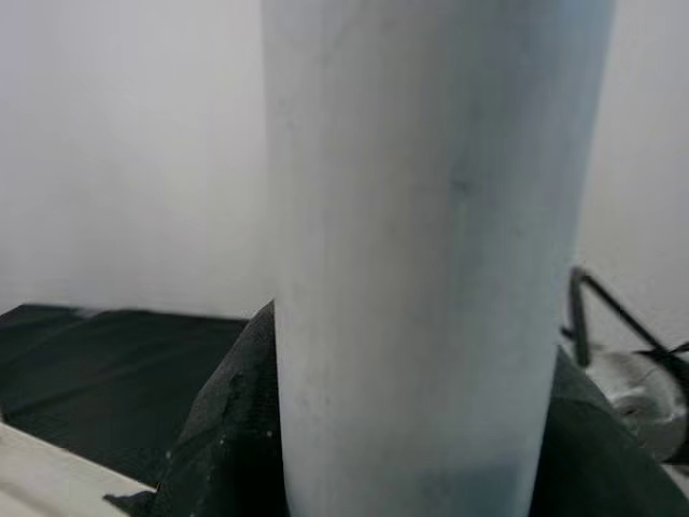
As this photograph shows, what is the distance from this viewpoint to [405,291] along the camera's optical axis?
0.058 m

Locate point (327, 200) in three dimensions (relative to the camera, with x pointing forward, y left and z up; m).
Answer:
(0.060, 0.003, 0.008)

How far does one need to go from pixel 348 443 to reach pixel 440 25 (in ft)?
0.175

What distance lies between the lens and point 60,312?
0.856 meters

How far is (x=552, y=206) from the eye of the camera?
6.0 centimetres

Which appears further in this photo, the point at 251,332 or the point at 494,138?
the point at 251,332

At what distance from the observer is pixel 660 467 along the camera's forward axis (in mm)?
61

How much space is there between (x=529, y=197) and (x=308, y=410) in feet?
0.136

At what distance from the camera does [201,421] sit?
0.063 metres

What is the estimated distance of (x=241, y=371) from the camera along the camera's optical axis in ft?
0.225

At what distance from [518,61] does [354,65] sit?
19mm

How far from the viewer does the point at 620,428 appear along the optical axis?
0.065 meters

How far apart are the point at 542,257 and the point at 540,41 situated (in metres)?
0.028

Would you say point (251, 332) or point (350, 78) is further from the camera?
point (251, 332)

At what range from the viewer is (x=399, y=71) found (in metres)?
0.051

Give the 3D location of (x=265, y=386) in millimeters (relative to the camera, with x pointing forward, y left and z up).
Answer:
(66, 13, -20)

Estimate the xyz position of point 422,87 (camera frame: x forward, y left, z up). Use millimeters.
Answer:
(51, -8, 20)

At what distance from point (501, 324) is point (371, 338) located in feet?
0.059

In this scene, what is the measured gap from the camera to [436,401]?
6.0 cm

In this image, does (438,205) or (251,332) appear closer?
(438,205)
